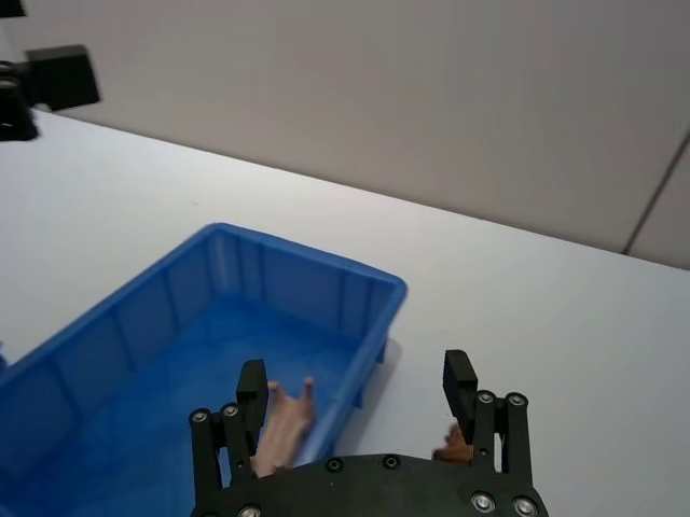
point column 314, row 362–point column 450, row 123 distance (cm) = 32.8
point column 55, row 51–point column 230, row 133 distance (cm) = 50.3
point column 19, row 483–point column 381, row 442 distance (cm) = 22.0
point column 314, row 362 depth from viewpoint (cm) = 34.0
